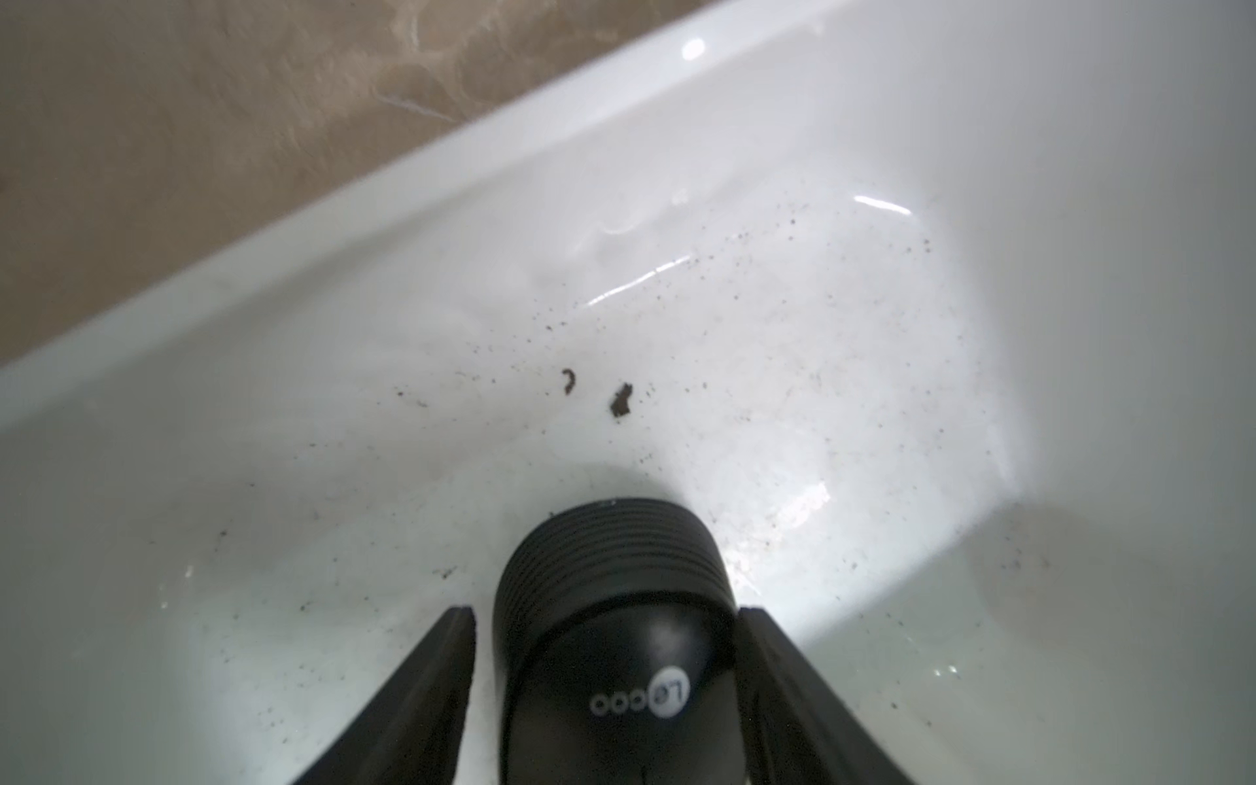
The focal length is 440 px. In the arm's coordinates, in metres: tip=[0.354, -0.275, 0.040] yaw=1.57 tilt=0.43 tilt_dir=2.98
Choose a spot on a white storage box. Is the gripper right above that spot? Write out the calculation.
White storage box: at (748, 326)
Spot straight below the gripper: (609, 629)
Error right in the image: about 0.036 m
Error up in the image: about 0.062 m
Image right, in the arm's axes = (cos(yaw), sin(yaw)) = (cos(1.57), sin(1.57)) = (0.001, 1.000)
Image up, in the arm's axes = (-sin(yaw), cos(yaw)) = (-1.000, 0.001)
Move = error right * image right + error up * image up = 0.036 * (0.001, 1.000) + 0.062 * (-1.000, 0.001) = (-0.062, 0.036) m
Target = tip + move = (0.354, -0.275) + (-0.062, 0.036) = (0.292, -0.239) m
Distance to move = sqrt((-0.062)^2 + 0.036^2) = 0.072 m
Lined up (within 0.02 m)? 0.072 >= 0.02, so no
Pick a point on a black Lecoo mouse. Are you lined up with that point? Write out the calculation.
Black Lecoo mouse: at (615, 557)
Spot straight below the gripper: (609, 629)
Error right in the image: about 0.001 m
Error up in the image: about 0.017 m
Image right, in the arm's axes = (cos(yaw), sin(yaw)) = (cos(1.57), sin(1.57)) = (0.001, 1.000)
Image up, in the arm's axes = (-sin(yaw), cos(yaw)) = (-1.000, 0.001)
Move = error right * image right + error up * image up = 0.001 * (0.001, 1.000) + 0.017 * (-1.000, 0.001) = (-0.017, 0.001) m
Target = tip + move = (0.354, -0.275) + (-0.017, 0.001) = (0.337, -0.274) m
Distance to move = sqrt((-0.017)^2 + 0.001^2) = 0.017 m
Lined up (within 0.02 m)? 0.017 < 0.02, so yes
